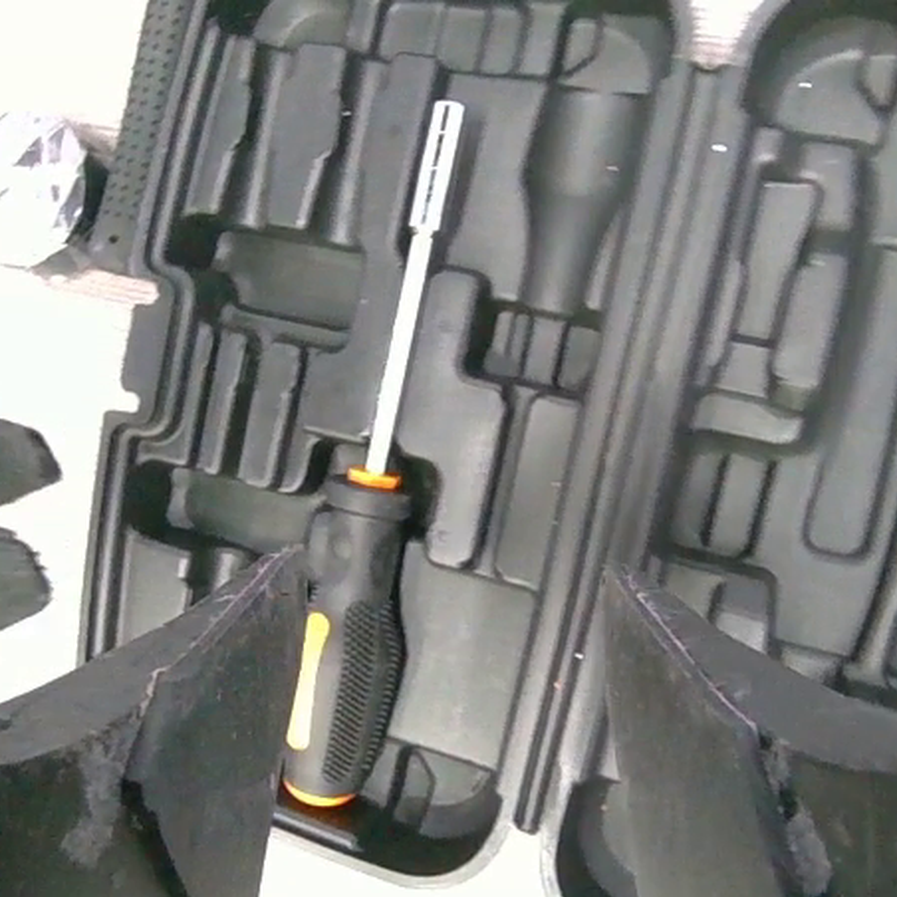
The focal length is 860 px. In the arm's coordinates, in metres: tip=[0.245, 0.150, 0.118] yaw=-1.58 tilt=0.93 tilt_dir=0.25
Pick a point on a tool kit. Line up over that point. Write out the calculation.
Tool kit: at (850, 366)
Spot straight below the gripper: (550, 546)
Error right in the picture ~ 0.074 m
Error up in the picture ~ 0.046 m
Picture right, in the arm's axes = (cos(yaw), sin(yaw)) = (cos(-1.58), sin(-1.58)) = (-0.009, -1.000)
Picture up, in the arm's axes = (-sin(yaw), cos(yaw)) = (1.000, -0.009)
Move = error right * picture right + error up * picture up = 0.074 * (-0.009, -1.000) + 0.046 * (1.000, -0.009) = (0.045, -0.074) m
New position = tip + move = (0.245, 0.150) + (0.045, -0.074) = (0.290, 0.076) m
Distance to move = sqrt(0.045**2 + (-0.074)**2) = 0.087 m
Lined up before moving (within 0.02 m)? 0.087 >= 0.02, so no
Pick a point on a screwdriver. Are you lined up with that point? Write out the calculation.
Screwdriver: at (354, 640)
Spot straight below the gripper: (550, 546)
Error right in the picture ~ -0.053 m
Error up in the picture ~ -0.027 m
Picture right, in the arm's axes = (cos(yaw), sin(yaw)) = (cos(-1.58), sin(-1.58)) = (-0.009, -1.000)
Picture up, in the arm's axes = (-sin(yaw), cos(yaw)) = (1.000, -0.009)
Move = error right * picture right + error up * picture up = -0.053 * (-0.009, -1.000) + (-0.027) * (1.000, -0.009) = (-0.027, 0.053) m
New position = tip + move = (0.245, 0.150) + (-0.027, 0.053) = (0.218, 0.203) m
Distance to move = sqrt((-0.027)**2 + 0.053**2) = 0.059 m
Lined up (within 0.02 m)? 0.059 >= 0.02, so no
